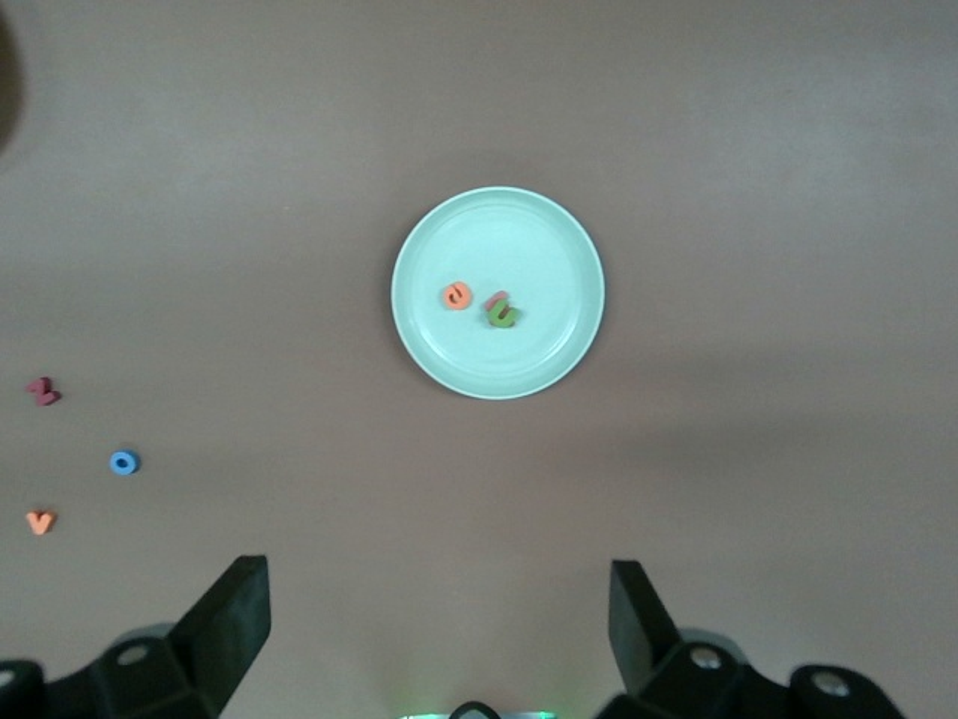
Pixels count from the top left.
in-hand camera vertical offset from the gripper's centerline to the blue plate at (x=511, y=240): 0.129 m up
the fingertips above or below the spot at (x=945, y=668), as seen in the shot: Above
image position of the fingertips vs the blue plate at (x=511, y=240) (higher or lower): Lower
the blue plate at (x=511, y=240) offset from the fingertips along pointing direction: 0.401 m
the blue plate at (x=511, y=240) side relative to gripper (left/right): Right
